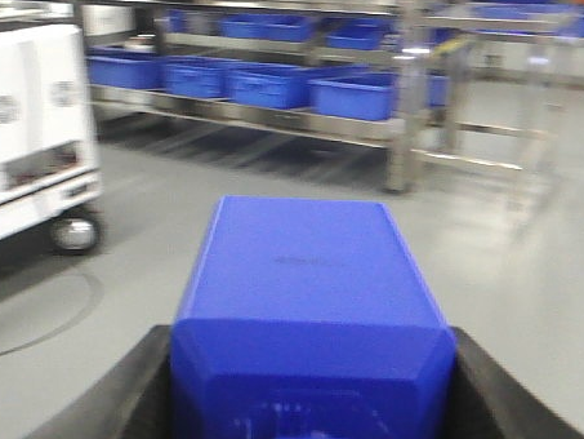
Q: Work out how far point column 411, row 355 is from the camera's viewpoint. Roughly is fine. Say it as you would aloud.
A: Eleven centimetres.
Q: Estimate how far the blue block at column 308, row 313 lies from point column 34, row 200 in the physical scene. Roughly is fine. Say it as you would aloud.
A: Two hundred thirty-one centimetres.
Q: So how far away from us is the blue block at column 308, row 313 in this picture? Roughly is fine. Say it as you would aloud.
A: Eleven centimetres.
